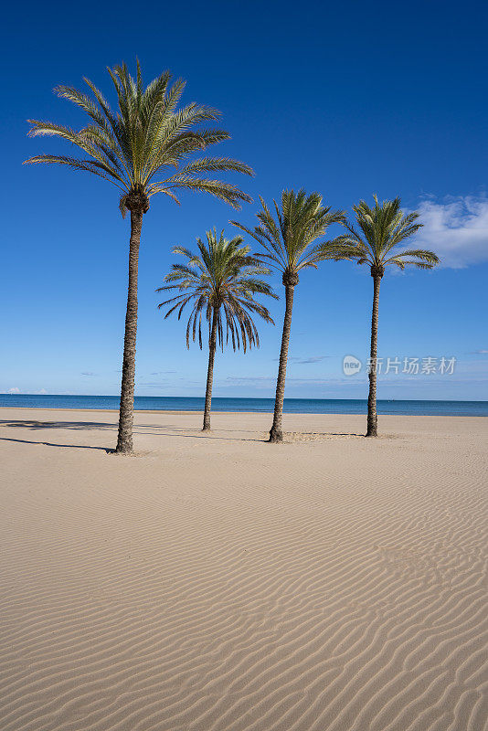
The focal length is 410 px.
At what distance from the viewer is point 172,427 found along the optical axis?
27.5 m

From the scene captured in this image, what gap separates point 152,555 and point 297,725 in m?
3.08

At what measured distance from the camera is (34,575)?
15.4ft

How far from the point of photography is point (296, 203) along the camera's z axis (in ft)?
58.0

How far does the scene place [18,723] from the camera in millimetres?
2674

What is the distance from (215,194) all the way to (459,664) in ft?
46.0

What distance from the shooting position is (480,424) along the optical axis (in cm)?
3506

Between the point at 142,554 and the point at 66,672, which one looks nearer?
the point at 66,672

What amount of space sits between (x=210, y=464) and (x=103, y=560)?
700 centimetres

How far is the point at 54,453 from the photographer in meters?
13.3

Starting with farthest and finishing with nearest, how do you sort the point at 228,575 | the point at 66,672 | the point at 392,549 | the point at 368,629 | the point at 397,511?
the point at 397,511
the point at 392,549
the point at 228,575
the point at 368,629
the point at 66,672

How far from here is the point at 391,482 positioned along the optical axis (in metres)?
10.1

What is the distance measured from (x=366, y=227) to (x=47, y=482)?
1845cm

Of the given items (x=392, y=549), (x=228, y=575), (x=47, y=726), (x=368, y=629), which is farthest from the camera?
(x=392, y=549)

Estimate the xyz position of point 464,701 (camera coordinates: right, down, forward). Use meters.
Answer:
(1.56, 2.38, 2.89)

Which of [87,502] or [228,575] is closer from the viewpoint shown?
[228,575]

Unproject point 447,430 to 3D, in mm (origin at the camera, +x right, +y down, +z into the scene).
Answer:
(13994, 4497, 28047)

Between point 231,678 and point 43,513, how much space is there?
513 cm

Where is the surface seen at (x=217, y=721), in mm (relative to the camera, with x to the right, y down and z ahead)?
(-178, 2346, 2686)

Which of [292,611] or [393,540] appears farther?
[393,540]

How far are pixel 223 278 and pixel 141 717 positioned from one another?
21107 mm

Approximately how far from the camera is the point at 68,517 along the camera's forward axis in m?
6.80

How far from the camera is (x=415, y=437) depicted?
2269cm
